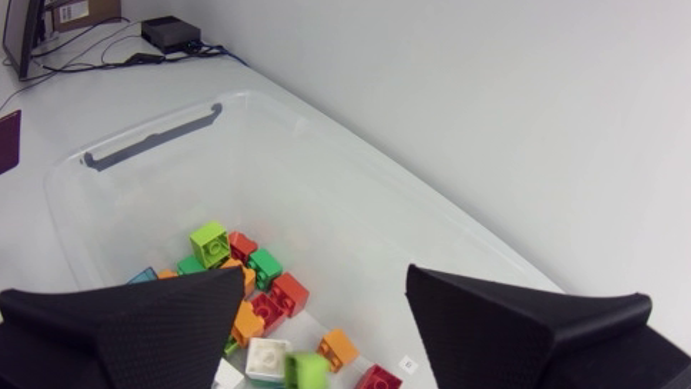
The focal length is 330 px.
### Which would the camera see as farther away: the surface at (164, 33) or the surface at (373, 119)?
The surface at (164, 33).

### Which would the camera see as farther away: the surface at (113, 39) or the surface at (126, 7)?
The surface at (126, 7).

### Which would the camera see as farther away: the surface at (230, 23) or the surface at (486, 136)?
The surface at (230, 23).

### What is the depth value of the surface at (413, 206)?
20.3 cm.

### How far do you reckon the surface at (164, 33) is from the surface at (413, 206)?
84.8 cm.

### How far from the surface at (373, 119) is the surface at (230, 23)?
49.5 cm.

